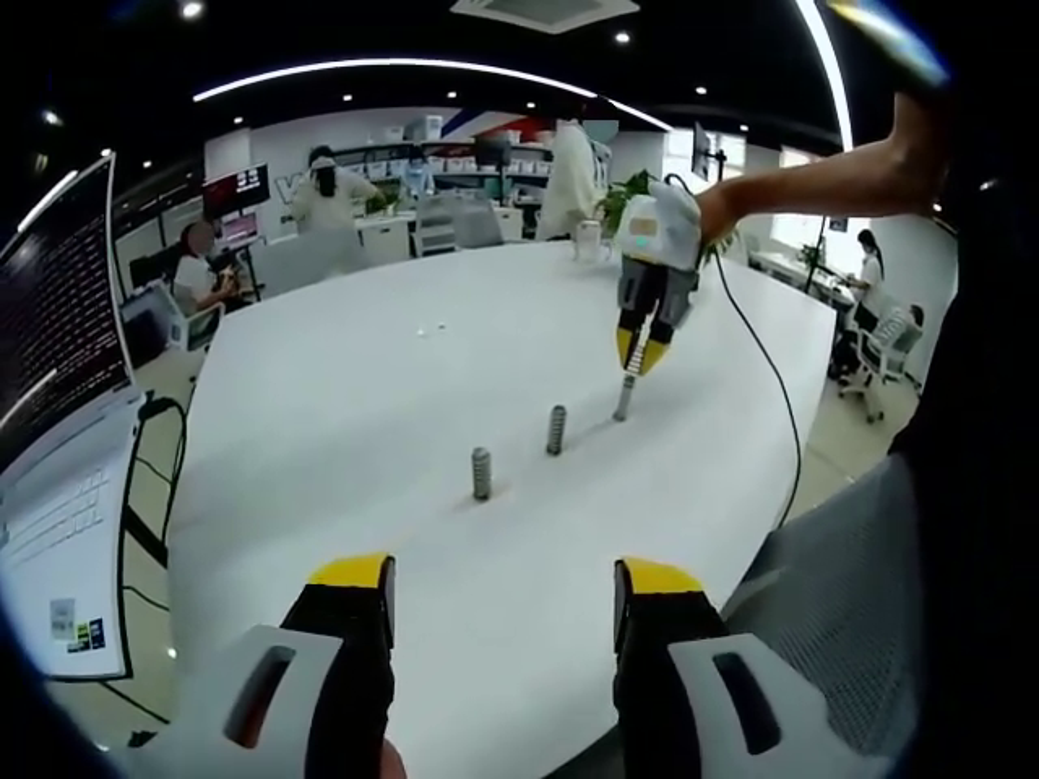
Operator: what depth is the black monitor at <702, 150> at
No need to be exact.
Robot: 145 cm
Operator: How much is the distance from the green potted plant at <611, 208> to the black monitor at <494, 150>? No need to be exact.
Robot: 360 cm
